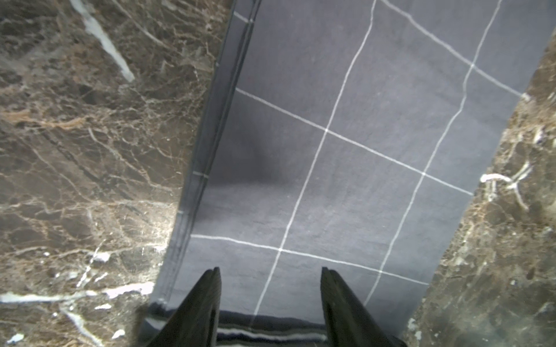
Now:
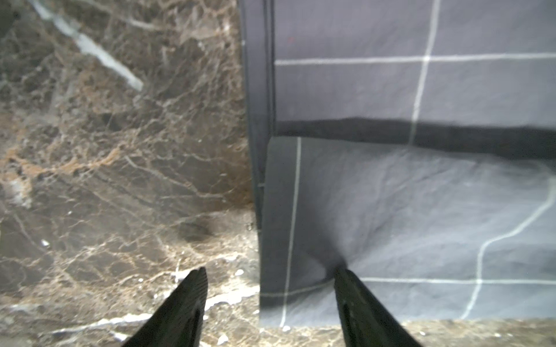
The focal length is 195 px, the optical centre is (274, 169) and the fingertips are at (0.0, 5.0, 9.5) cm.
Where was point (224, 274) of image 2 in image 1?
[146, 262]
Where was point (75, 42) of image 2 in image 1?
[83, 21]
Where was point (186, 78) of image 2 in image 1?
[174, 89]
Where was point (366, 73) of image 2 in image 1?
[291, 122]
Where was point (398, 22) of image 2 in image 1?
[316, 101]
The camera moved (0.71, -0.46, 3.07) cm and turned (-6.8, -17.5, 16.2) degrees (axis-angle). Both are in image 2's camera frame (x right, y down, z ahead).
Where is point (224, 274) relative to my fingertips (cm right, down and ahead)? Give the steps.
Match in image 1: (146, 262)
Lens distortion: small
Corrected for the turn = (146, 262) rotated by (6.8, 17.5, -16.2) degrees = (244, 245)
Disparity in y = 245 - 274 = -29 px
Pixels from centre = 245 - 169 = 76 px
Depth = (focal length * move down - pixels from centre * move ahead) / disparity = (195 * (-0.46) - 76 * 3.07) / (-29) = (-89.7 - 233.32) / (-29) = -323.02 / (-29) = 11.1 cm
Right of the camera: about -2.9 cm
Down from the camera: about 5.6 cm
From the fingertips = (right, down, depth) - fingertips = (-2.9, 5.6, 11.1) - (0.0, 5.0, 9.5) = (-2.9, 0.6, 1.6) cm
Between the fingers? maybe
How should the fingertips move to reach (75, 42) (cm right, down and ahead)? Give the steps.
Match in image 1: (83, 21)
Lens distortion: small
Corrected for the turn = (83, 21) rotated by (6.8, 17.5, -16.2) degrees = (138, 66)
Disparity in x = 138 - 75 = 63 px
Pixels from centre = 138 - 274 = -136 px
Depth = (focal length * move right - pixels from centre * move ahead) / disparity = (195 * 0.71 - (-136) * 3.07) / 63 = (138.45 - (-417.52)) / 63 = 555.97 / 63 = 8.8 cm
Right of the camera: about -9.1 cm
Down from the camera: about -5.4 cm
From the fingertips = (right, down, depth) - fingertips = (-9.1, -5.4, 8.8) - (0.0, 5.0, 9.5) = (-9.1, -10.4, -0.7) cm
Between the fingers? no
